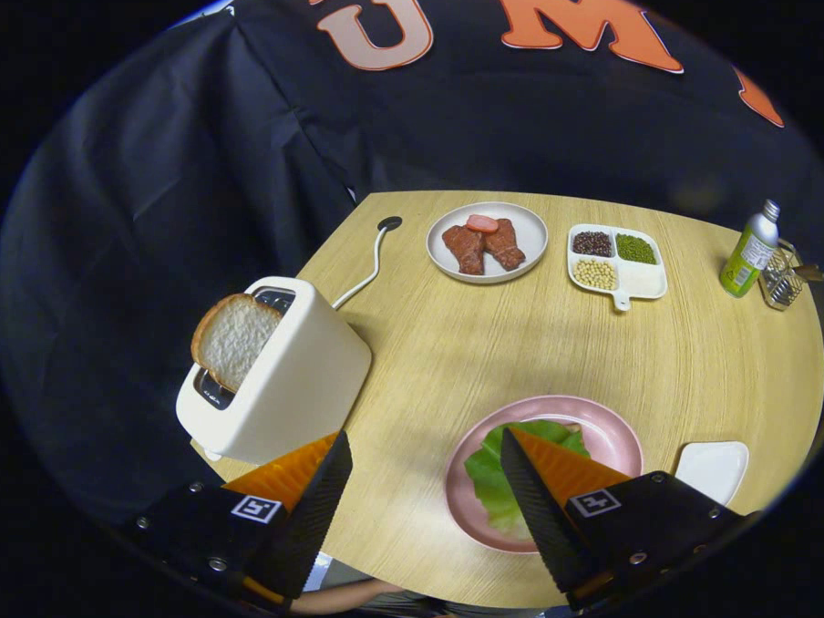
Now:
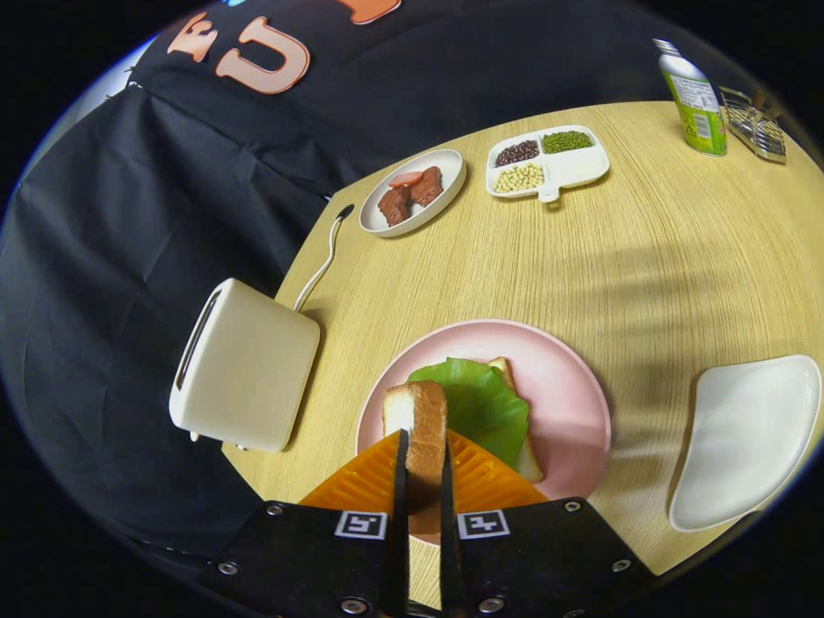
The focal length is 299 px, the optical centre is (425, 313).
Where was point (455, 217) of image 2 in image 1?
[531, 285]
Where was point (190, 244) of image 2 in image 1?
[196, 196]
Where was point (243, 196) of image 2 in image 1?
[269, 161]
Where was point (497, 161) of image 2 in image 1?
[575, 245]
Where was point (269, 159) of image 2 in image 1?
[312, 131]
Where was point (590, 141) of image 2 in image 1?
[654, 258]
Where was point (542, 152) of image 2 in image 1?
[617, 254]
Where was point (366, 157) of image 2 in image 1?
[406, 165]
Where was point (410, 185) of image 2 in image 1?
[487, 233]
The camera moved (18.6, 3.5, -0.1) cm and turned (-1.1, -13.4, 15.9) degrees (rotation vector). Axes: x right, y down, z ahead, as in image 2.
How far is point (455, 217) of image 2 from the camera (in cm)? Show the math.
In image 1: (531, 285)
Lens distortion: too large to triangulate
Estimated depth ≈ 37.1 cm
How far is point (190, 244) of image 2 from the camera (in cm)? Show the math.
In image 1: (196, 196)
Lens distortion: too large to triangulate
Estimated depth ≈ 70.3 cm
